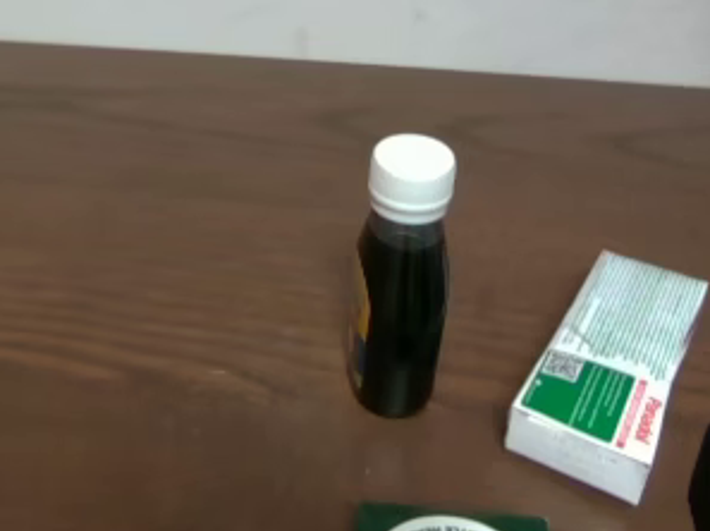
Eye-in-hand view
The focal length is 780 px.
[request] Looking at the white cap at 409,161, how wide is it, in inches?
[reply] 1.1 inches
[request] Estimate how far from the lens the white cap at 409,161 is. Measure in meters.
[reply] 0.267 meters
